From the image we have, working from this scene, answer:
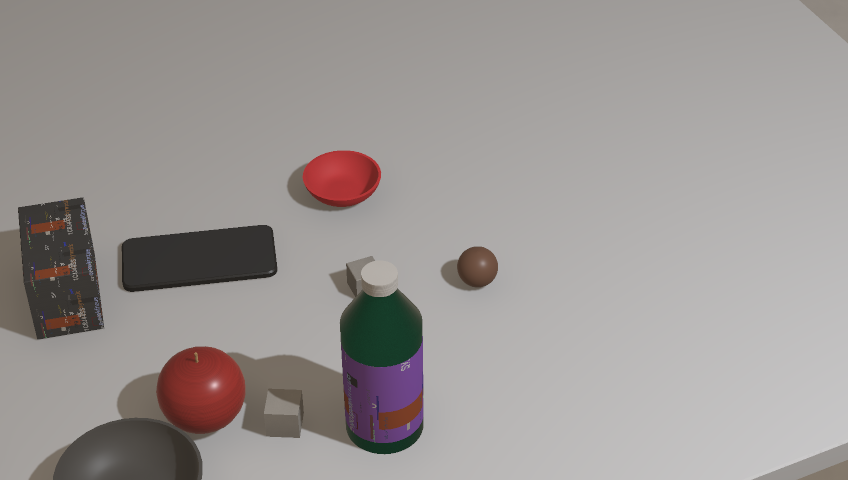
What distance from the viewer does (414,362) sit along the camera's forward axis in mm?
1357

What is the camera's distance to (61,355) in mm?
1507

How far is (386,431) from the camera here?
1395 mm

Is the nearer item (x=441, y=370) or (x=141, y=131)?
(x=441, y=370)

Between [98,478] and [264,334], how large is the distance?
0.221 metres

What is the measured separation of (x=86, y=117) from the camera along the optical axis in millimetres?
1776

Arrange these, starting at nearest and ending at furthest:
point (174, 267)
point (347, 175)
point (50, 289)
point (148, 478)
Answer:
1. point (148, 478)
2. point (50, 289)
3. point (174, 267)
4. point (347, 175)

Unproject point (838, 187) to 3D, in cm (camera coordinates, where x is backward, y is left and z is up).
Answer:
(-167.9, -43.1, 5.5)

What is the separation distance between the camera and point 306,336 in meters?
1.523

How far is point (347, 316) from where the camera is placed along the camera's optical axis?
52.90 inches

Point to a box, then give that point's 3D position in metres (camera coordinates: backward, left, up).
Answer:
(60, 268), at (-1.485, 0.334, -0.026)

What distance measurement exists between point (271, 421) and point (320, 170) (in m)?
0.355

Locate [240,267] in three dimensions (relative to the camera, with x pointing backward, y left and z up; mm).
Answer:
(-1583, 180, -27)

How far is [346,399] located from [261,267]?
234 millimetres

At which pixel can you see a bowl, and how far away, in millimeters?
(342, 178), 1689 millimeters

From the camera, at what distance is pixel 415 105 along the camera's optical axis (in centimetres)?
178.8

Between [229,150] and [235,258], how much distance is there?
0.595ft

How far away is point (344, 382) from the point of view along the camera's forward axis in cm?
138.8
